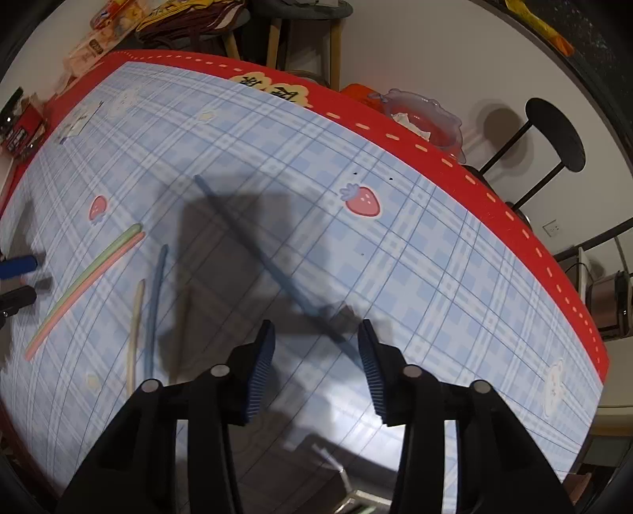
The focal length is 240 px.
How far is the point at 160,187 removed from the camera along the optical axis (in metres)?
0.16

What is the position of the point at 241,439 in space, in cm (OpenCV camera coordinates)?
(-4.5, 11.0, 11.7)

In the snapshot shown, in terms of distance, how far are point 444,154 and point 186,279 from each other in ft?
0.79

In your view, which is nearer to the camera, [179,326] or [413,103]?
[179,326]

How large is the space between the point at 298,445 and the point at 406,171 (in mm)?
214

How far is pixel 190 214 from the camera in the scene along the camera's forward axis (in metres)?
0.15

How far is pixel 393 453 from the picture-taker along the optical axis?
121 millimetres

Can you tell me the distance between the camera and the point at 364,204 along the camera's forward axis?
0.17 metres

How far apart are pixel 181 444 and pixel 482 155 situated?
44.79 inches

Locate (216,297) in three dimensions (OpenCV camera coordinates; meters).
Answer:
(-0.060, 0.021, 0.140)

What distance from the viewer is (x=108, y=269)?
0.14m

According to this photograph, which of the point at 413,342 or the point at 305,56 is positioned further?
the point at 305,56

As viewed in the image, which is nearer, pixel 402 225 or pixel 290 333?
pixel 290 333

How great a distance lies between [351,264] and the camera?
153mm

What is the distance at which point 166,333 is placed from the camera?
0.13m

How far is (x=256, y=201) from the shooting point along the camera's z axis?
0.16 metres

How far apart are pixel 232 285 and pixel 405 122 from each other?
856 mm
